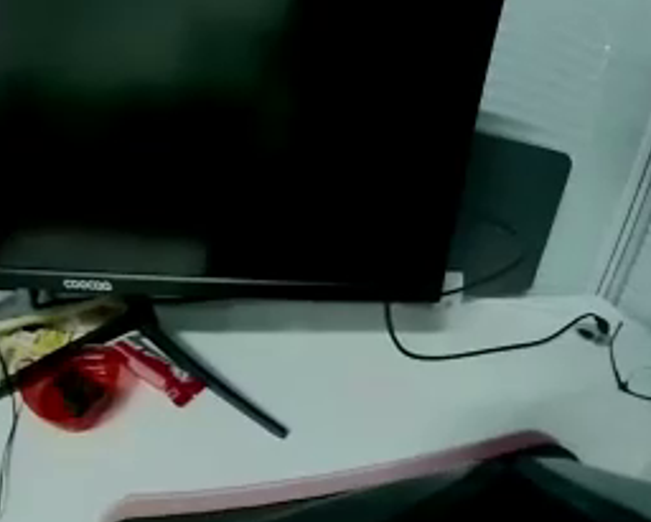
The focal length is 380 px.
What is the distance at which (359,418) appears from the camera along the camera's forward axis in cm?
35.8

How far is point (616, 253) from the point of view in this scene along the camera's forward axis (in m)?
0.566

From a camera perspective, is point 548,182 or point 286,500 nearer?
point 286,500

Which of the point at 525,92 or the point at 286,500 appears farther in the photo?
the point at 525,92

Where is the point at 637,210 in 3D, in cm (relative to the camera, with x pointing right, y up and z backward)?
(53.6, 10.0, -52.1)

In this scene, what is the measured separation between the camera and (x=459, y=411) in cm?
36.0

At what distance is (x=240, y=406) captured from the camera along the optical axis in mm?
362

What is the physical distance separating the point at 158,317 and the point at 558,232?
59.7cm

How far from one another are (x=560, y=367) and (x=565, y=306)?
0.638 feet

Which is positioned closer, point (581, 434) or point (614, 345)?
point (581, 434)

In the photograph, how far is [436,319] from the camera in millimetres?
513

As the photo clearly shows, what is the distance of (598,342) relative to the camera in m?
0.461

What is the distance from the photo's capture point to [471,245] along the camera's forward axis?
504 millimetres

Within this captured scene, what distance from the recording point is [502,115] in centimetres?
47.7

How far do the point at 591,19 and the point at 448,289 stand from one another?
45.4cm

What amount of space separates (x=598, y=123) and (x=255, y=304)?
0.574 meters

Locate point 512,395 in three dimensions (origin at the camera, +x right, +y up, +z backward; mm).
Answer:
(196, -153, -374)
